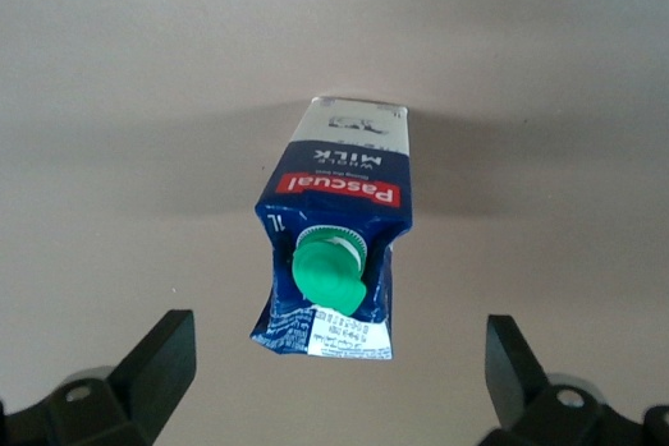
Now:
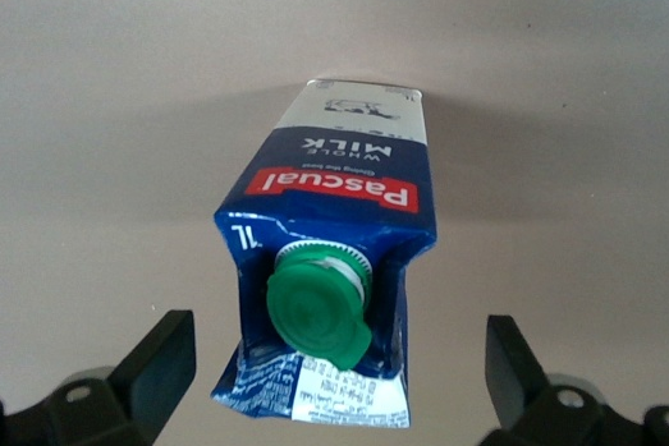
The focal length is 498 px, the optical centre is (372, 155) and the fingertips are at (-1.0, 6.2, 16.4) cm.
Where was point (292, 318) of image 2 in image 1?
[310, 279]
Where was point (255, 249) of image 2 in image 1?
[283, 232]
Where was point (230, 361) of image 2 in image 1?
[266, 311]
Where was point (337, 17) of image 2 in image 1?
[338, 43]
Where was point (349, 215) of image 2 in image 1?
[351, 208]
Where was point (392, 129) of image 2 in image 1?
[381, 143]
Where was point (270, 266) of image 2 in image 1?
[294, 244]
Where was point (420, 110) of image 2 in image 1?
[405, 125]
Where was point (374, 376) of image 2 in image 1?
[367, 321]
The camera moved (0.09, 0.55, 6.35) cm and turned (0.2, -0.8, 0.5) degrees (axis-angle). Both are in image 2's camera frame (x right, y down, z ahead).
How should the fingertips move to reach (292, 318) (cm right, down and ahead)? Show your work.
In image 1: (310, 279)
Lens distortion: small
With the camera's turn undone = (310, 279) rotated by (-0.2, 0.8, -0.5) degrees = (318, 281)
Disparity in y = 281 - 318 = -37 px
Pixels from centre = 281 - 155 = 126 px
Depth = (focal length × move down - pixels from centre × move ahead) / disparity = (498 × 0.55 - 126 × 6.35) / (-37) = (273.9 - 800.1) / (-37) = -526.2 / (-37) = 14.2 cm
Right of the camera = (x - centre x) × depth / focal length = (292 - 372) × 14.2 / 498 = -2.3 cm
Down from the camera = (y - centre y) × depth / focal length = (318 - 155) × 14.2 / 498 = 4.6 cm
Offset = (right, down, depth) - fingertips = (-2.3, 4.6, 14.2) - (-1.0, 6.2, 16.4) = (-1.3, -1.6, -2.2) cm
Between the fingers? maybe
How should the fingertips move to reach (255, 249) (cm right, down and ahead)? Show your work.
In image 1: (283, 232)
Lens distortion: small
With the camera's turn undone = (283, 232) rotated by (-0.2, 0.8, -0.5) degrees = (291, 234)
Disparity in x = 291 - 255 = 36 px
Pixels from centre = 291 - 372 = -81 px
Depth = (focal length × move right - pixels from centre × move ahead) / disparity = (498 × 0.09 - (-81) × 6.35) / 36 = (44.82 - (-514.35)) / 36 = 559.17 / 36 = 15.5 cm
Right of the camera = (x - centre x) × depth / focal length = (255 - 372) × 15.5 / 498 = -3.6 cm
Down from the camera = (y - centre y) × depth / focal length = (249 - 155) × 15.5 / 498 = 2.9 cm
Offset = (right, down, depth) - fingertips = (-3.6, 2.9, 15.5) - (-1.0, 6.2, 16.4) = (-2.6, -3.3, -0.9) cm
Between the fingers? no
